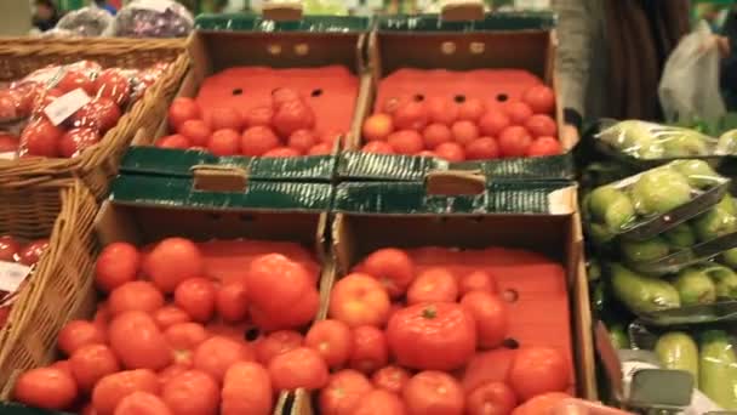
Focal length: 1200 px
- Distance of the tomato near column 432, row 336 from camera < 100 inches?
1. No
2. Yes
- 2. Yes
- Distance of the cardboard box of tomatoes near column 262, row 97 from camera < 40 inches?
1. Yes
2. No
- 2. No
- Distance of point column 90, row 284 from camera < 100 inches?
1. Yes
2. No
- 1. Yes
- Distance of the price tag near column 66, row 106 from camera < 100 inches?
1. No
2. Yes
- 2. Yes
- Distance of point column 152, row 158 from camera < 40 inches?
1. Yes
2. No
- 2. No
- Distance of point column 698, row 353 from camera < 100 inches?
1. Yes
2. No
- 1. Yes
